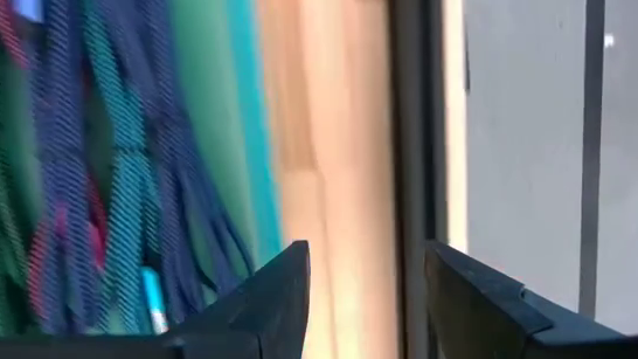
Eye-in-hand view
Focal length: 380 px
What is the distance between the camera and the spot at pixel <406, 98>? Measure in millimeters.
Around 184 mm

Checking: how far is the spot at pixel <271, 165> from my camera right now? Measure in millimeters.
Around 182 mm

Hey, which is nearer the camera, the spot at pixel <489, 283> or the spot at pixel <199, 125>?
The spot at pixel <489, 283>

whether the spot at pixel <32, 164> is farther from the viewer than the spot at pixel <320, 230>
No

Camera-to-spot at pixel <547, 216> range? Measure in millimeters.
Around 954 mm

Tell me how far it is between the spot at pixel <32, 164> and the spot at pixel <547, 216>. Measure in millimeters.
Around 1074 mm

